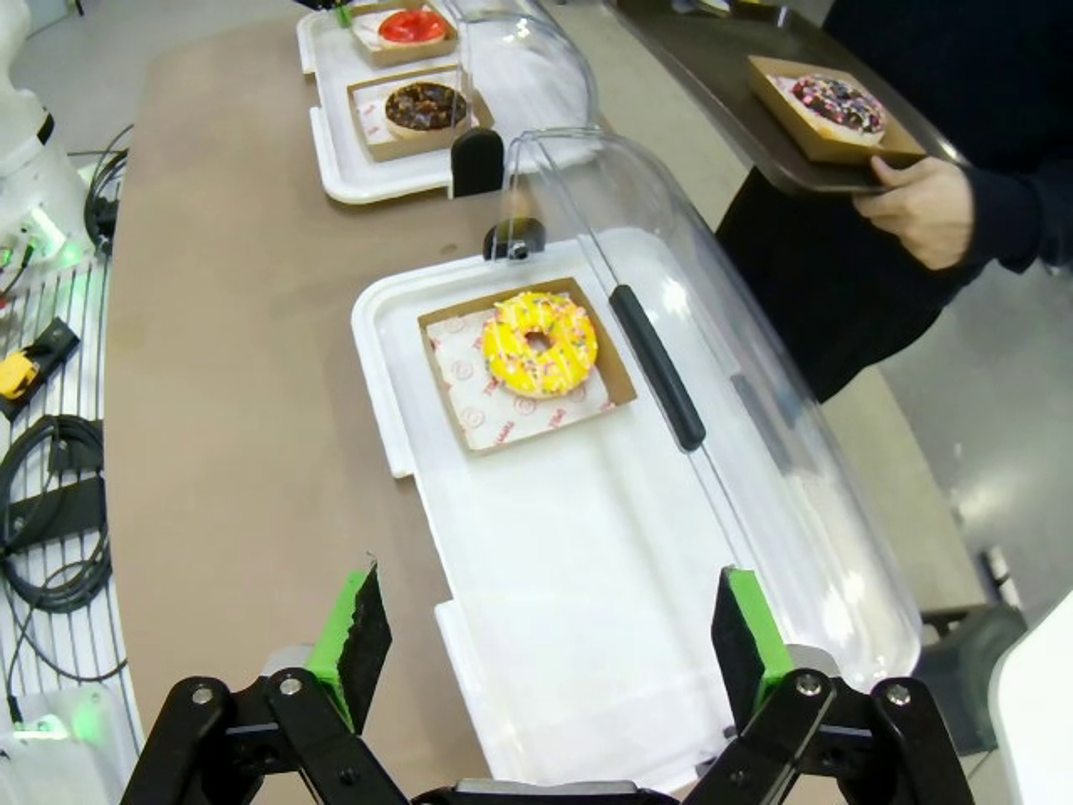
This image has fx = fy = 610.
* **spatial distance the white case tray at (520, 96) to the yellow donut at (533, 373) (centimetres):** 41.2
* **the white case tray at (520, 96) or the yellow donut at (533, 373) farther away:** white case tray
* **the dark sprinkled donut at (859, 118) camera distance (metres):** 0.406
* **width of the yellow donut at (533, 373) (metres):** 0.091
